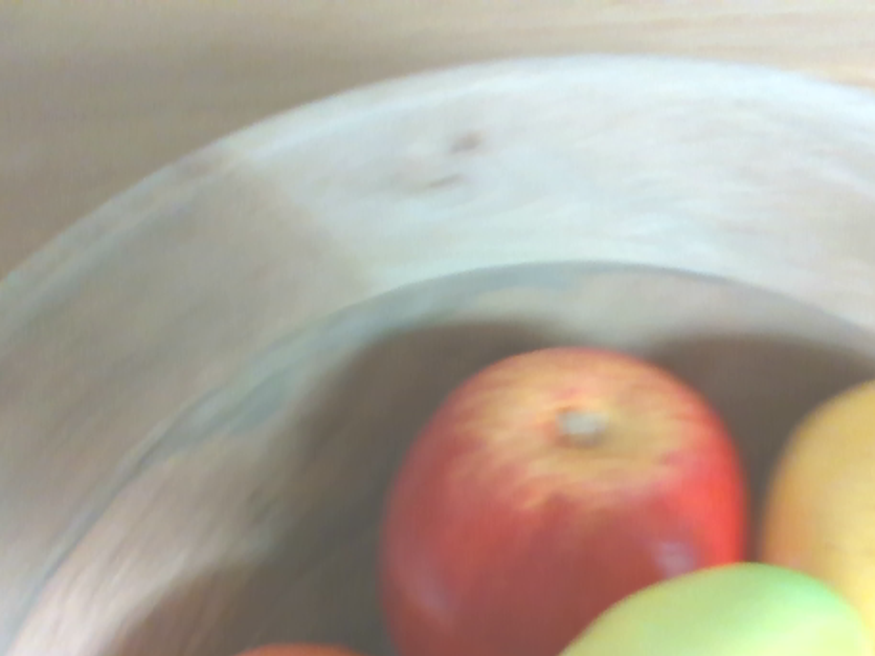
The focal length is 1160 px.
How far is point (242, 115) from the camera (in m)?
0.35
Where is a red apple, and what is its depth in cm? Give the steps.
Location: (571, 479)
Edge pixels: (388, 628), (699, 398)
Size in the image = √((699 - 388)² + (628 - 398)²) = 387 px
True size ≈ 7.9 cm
Depth = focal length · true size / size in the image = 1160 · 7.9 / 387 = 23.7 cm
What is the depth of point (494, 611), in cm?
21.8
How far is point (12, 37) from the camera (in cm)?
34.7
